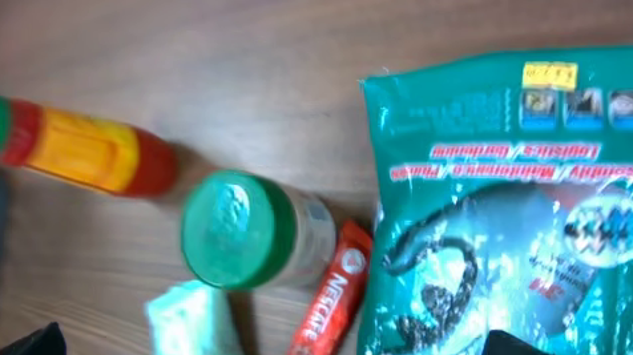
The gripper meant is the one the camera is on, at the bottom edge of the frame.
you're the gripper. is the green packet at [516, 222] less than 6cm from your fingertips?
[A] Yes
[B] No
[B]
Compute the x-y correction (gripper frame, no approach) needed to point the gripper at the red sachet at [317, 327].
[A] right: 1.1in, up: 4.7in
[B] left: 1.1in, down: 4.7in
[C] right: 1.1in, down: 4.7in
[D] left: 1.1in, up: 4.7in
[C]
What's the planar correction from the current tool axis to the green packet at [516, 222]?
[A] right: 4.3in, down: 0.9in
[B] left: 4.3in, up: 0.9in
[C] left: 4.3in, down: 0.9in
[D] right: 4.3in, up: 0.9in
[A]
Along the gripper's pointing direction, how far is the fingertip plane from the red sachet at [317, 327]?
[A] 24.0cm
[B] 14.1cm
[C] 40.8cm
[B]
